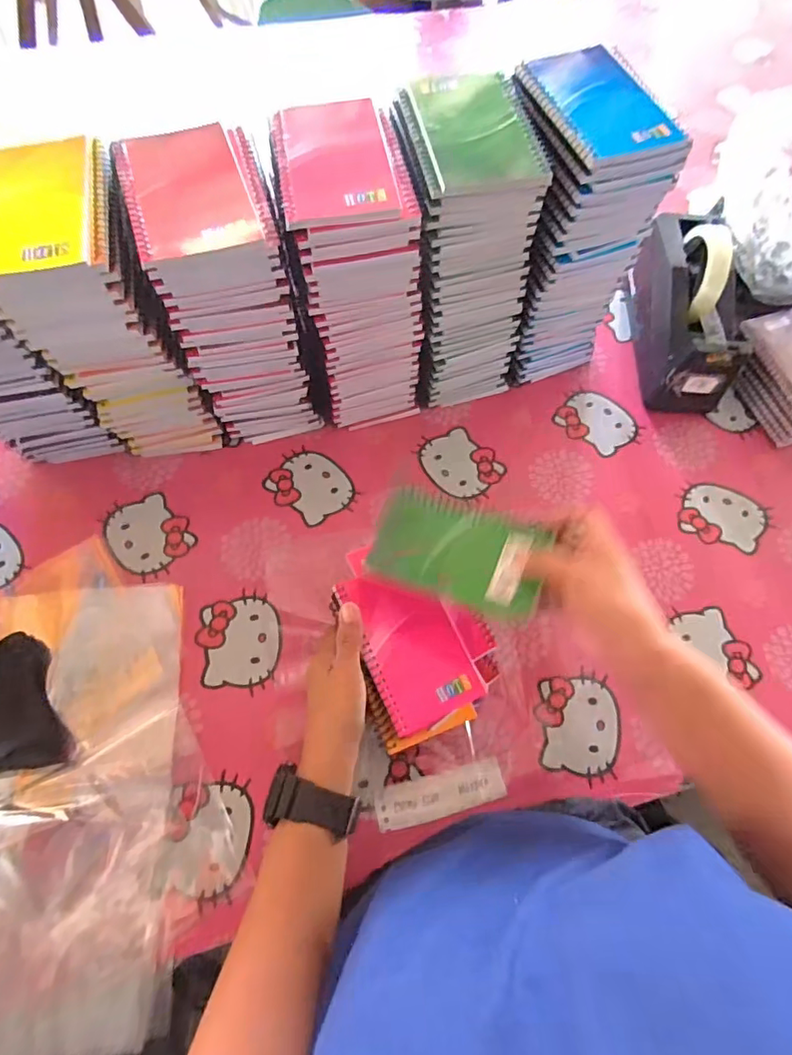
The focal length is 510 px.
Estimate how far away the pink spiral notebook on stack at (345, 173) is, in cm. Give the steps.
Endpoints: (326, 104), (345, 224)
Actual size ~ 9.1 cm
Apparent size = sqrt((345 - 326)**2 + (224 - 104)**2) = 121 px
Distance = focal length * actual size / apparent size = 510 * 9.1 / 121 = 38.4 cm
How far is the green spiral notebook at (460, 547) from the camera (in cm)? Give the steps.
Endpoints: (373, 538), (540, 587)
Actual size ~ 13.7 cm
Apparent size = sqrt((540 - 373)**2 + (587 - 538)**2) = 174 px
Distance = focal length * actual size / apparent size = 510 * 13.7 / 174 = 40.2 cm
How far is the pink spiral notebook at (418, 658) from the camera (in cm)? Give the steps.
Endpoints: (354, 576), (426, 731)
Actual size ~ 14.2 cm
Apparent size = sqrt((426 - 354)**2 + (731 - 576)**2) = 171 px
Distance = focal length * actual size / apparent size = 510 * 14.2 / 171 = 42.4 cm
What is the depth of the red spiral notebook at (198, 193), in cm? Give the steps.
Endpoints: (127, 206), (244, 179)
Actual size ~ 8.5 cm
Apparent size = sqrt((244 - 127)**2 + (206 - 179)**2) = 120 px
Distance = focal length * actual size / apparent size = 510 * 8.5 / 120 = 36.1 cm
